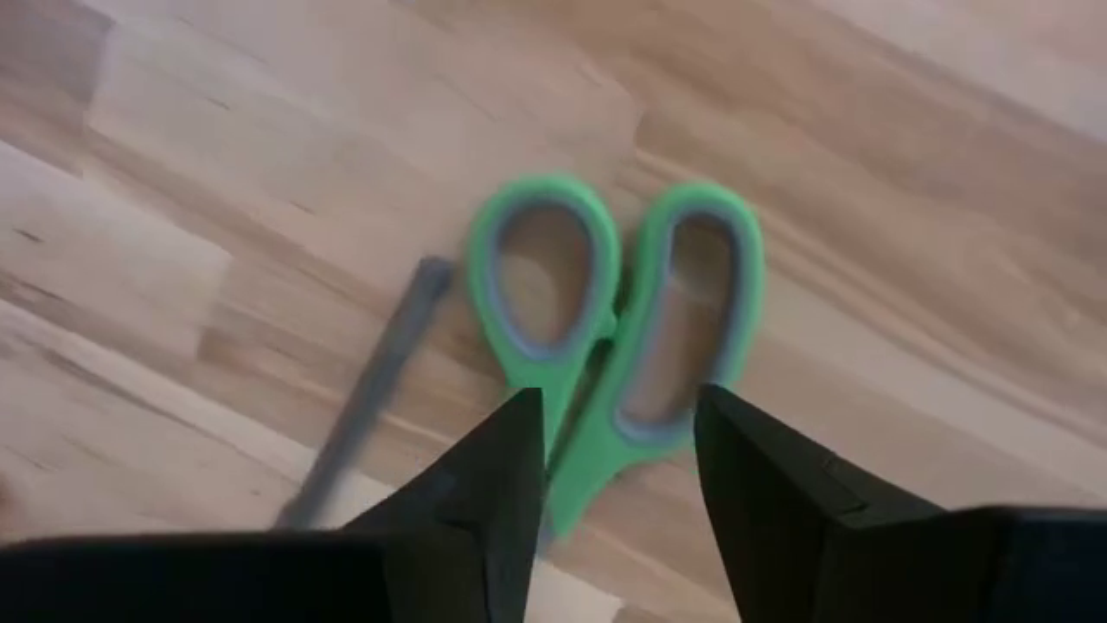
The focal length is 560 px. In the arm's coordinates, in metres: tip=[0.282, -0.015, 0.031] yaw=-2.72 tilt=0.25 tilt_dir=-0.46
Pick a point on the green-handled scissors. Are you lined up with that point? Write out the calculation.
Green-handled scissors: pixel (609, 329)
Where the gripper would land: (626, 361)
Offset right in the picture ≈ -0.004 m
Offset up in the picture ≈ 0.007 m
Picture right, in the arm's axes = (cos(yaw), sin(yaw)) = (cos(-2.72), sin(-2.72)) = (-0.912, -0.409)
Picture up, in the arm's axes = (-sin(yaw), cos(yaw)) = (0.409, -0.912)
Move = offset right * picture right + offset up * picture up = -0.004 * (-0.912, -0.409) + 0.007 * (0.409, -0.912) = (0.007, -0.005) m
Goal = tip + move = (0.282, -0.015) + (0.007, -0.005) = (0.289, -0.020) m
Length of the move = sqrt(0.007^2 + (-0.005)^2) = 0.009 m
Lined up (within 0.02 m)? 0.009 < 0.02, so yes
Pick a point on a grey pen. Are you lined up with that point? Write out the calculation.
Grey pen: pixel (369, 397)
Where the gripper would land: (626, 361)
Offset right in the picture ≈ -0.072 m
Offset up in the picture ≈ -0.014 m
Picture right, in the arm's axes = (cos(yaw), sin(yaw)) = (cos(-2.72), sin(-2.72)) = (-0.912, -0.409)
Picture up, in the arm's axes = (-sin(yaw), cos(yaw)) = (0.409, -0.912)
Move = offset right * picture right + offset up * picture up = -0.072 * (-0.912, -0.409) + (-0.014) * (0.409, -0.912) = (0.060, 0.042) m
Goal = tip + move = (0.282, -0.015) + (0.060, 0.042) = (0.342, 0.027) m
Length of the move = sqrt(0.060^2 + 0.042^2) = 0.073 m
Lined up (within 0.02 m)? 0.073 >= 0.02, so no
